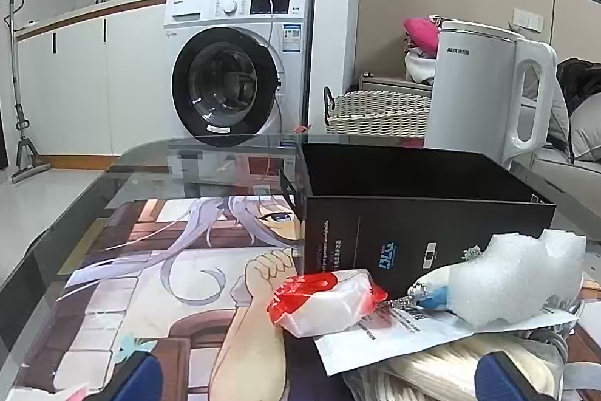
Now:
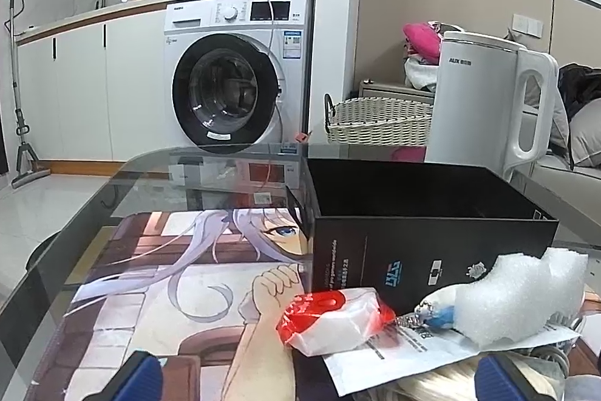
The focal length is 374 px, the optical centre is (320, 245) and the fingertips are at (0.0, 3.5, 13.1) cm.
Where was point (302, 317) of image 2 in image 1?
[293, 297]
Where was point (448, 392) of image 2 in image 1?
[442, 374]
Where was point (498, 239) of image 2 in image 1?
[495, 222]
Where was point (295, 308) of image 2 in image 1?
[286, 288]
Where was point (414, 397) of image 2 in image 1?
[406, 378]
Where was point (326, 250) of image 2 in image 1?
[318, 230]
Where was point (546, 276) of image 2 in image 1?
[543, 257]
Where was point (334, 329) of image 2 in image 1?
[326, 310]
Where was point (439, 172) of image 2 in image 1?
[435, 157]
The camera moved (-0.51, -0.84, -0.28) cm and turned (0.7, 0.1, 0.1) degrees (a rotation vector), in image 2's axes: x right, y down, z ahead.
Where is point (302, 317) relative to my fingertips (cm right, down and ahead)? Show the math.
In image 1: (293, 297)
Lens distortion: small
Without the rotation = (293, 297) rotated by (-0.7, -0.1, -0.1) degrees = (292, 302)
Disparity in y = 302 − 317 = -15 px
Pixels from centre = 302 − 245 = 57 px
Depth = (focal length × move down − pixels from centre × move ahead) / disparity = (374 × (-0.84) − 57 × (-0.28)) / (-15) = (-314.16 − (-15.96)) / (-15) = -298.2 / (-15) = 19.9 cm
Right of the camera = (x − centre x) × depth / focal length = (302 − 320) × 19.9 / 374 = -1.0 cm
Down from the camera = (y − centre y) × depth / focal length = (317 − 245) × 19.9 / 374 = 3.8 cm
Offset = (right, down, depth) − fingertips = (-1.0, 3.8, 19.9) − (0.0, 3.5, 13.1) = (-1.0, 0.3, 6.8) cm
If I closed now, would that point be between the fingertips? no
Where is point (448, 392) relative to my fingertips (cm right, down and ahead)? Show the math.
In image 1: (442, 374)
Lens distortion: too large to triangulate
Depth ≈ 14.7 cm
Right of the camera ≈ 5.6 cm
Down from the camera ≈ 6.4 cm
Offset = (right, down, depth) − fingertips = (5.6, 6.4, 14.7) − (0.0, 3.5, 13.1) = (5.6, 2.9, 1.6) cm
If I closed now, would that point be between the fingertips? no
